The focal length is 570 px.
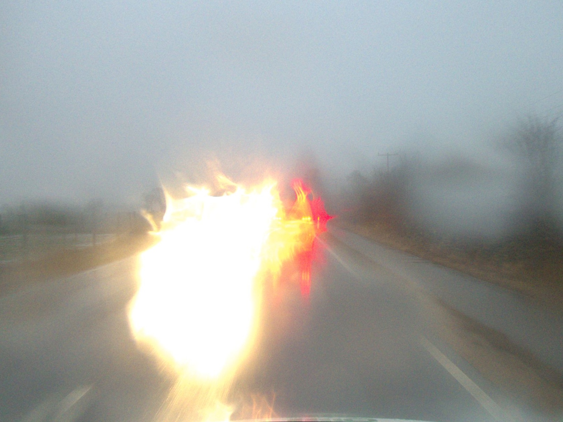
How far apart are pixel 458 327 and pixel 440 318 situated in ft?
1.66

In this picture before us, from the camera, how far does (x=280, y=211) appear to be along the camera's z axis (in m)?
21.1

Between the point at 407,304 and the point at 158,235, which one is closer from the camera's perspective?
the point at 407,304

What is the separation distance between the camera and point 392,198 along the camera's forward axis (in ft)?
115

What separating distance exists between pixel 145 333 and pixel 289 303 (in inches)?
561

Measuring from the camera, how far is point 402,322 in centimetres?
793

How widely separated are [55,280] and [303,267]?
9379 mm

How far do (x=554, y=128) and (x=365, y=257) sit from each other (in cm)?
1107

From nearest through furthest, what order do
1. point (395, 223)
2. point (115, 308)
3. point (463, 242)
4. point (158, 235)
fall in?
point (115, 308) < point (463, 242) < point (395, 223) < point (158, 235)

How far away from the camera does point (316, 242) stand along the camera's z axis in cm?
2115

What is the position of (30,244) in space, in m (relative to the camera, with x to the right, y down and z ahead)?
(-9.04, 1.17, 20.86)

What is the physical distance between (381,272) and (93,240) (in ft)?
59.7

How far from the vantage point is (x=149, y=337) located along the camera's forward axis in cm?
688

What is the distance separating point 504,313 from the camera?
362 inches

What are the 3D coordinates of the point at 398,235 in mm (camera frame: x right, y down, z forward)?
(6527, 1277, 31342)

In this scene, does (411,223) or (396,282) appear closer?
(396,282)

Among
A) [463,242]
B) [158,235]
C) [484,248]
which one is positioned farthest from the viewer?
[158,235]

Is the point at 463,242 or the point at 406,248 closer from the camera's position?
the point at 463,242

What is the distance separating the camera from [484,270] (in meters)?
14.9

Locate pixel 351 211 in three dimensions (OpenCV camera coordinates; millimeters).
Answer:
(6851, 62, 55579)

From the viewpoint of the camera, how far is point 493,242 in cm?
1811

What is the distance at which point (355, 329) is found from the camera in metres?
7.35

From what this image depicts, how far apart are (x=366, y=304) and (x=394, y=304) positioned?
489 millimetres
